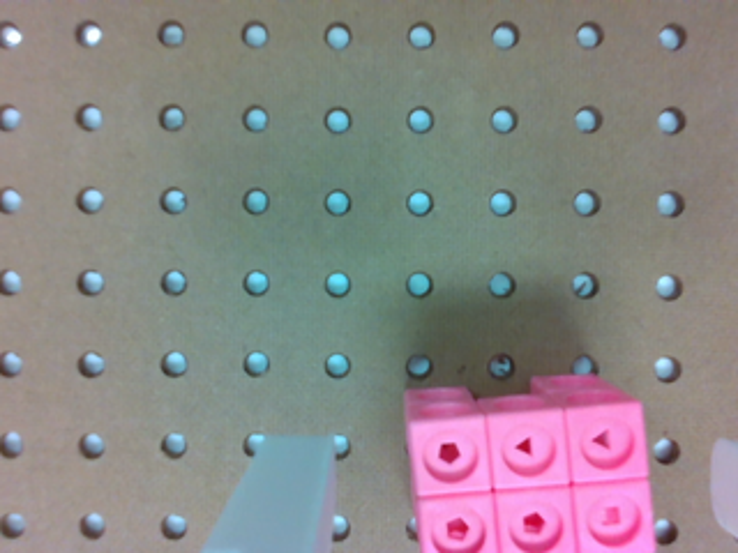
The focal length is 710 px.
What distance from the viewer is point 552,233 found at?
21.7 centimetres

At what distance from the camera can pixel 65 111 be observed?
0.217m

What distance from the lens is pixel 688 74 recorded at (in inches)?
8.48

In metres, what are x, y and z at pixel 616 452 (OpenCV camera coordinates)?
(0.062, 0.045, 0.180)

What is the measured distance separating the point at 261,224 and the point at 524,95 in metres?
0.089

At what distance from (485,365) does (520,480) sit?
4.7 cm

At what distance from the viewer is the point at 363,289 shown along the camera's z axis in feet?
0.713

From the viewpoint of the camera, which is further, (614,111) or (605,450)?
(614,111)

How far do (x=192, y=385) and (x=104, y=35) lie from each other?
4.33 inches

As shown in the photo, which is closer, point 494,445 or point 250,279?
point 494,445

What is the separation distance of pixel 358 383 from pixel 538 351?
0.184ft

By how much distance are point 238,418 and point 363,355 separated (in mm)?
43

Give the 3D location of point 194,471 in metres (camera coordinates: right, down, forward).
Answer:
(-0.054, 0.061, 0.220)

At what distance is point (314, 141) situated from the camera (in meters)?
0.217

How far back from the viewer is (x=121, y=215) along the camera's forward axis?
0.714ft

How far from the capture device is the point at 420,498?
0.179 m

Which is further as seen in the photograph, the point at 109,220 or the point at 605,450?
the point at 109,220

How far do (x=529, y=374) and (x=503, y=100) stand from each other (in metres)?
0.084

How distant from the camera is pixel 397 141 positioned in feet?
0.710

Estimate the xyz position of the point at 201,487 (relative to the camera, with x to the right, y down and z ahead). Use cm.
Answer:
(-5.2, 6.6, 22.0)

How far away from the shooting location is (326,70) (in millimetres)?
216
